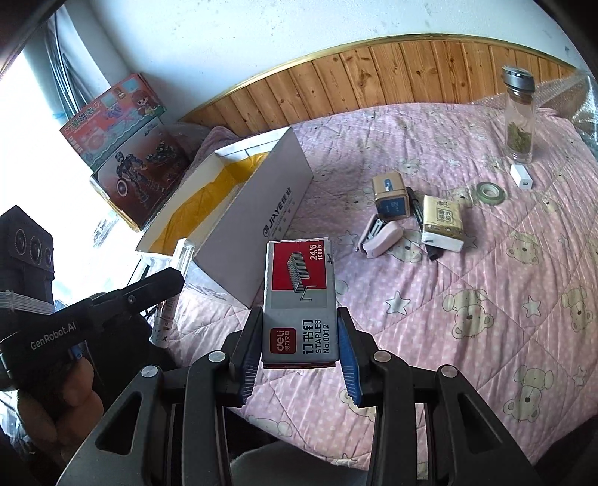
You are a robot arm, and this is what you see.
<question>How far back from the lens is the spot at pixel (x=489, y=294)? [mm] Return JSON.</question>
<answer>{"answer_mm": 189}</answer>
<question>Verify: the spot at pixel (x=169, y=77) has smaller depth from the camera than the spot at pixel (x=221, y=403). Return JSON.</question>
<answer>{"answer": false}</answer>
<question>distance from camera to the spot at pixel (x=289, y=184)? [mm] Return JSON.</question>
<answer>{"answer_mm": 386}</answer>
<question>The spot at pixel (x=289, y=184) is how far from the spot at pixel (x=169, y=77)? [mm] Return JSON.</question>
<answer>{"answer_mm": 915}</answer>
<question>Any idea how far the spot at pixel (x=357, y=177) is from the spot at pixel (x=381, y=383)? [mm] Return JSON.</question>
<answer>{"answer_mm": 395}</answer>
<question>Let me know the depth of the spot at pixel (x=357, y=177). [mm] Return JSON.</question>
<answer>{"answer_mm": 405}</answer>
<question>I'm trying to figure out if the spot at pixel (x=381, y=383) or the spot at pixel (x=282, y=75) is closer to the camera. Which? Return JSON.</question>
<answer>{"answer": "spot at pixel (x=381, y=383)"}</answer>
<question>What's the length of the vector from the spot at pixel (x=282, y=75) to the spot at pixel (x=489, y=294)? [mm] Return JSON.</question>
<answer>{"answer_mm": 803}</answer>
